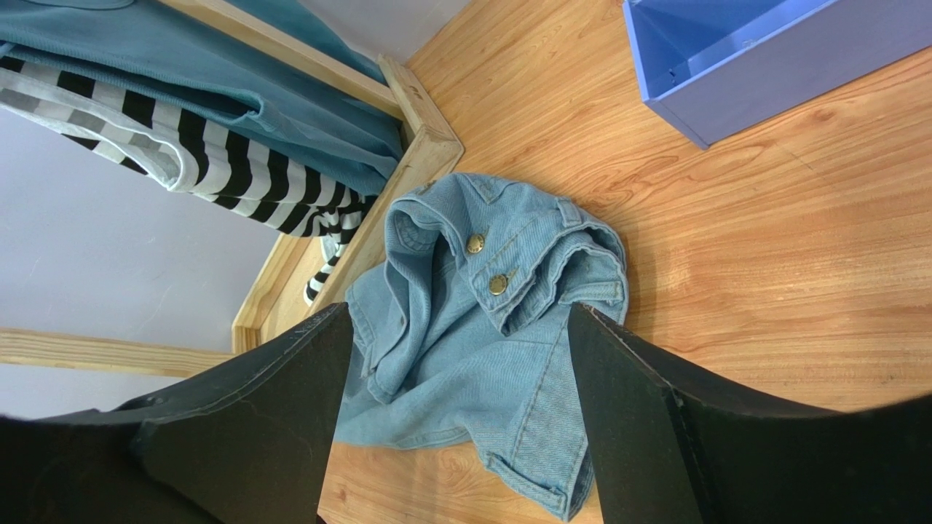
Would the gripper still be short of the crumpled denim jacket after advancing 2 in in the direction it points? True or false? True
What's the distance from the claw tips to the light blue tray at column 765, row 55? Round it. 8 in
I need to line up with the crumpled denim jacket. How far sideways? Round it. Right: 1 in
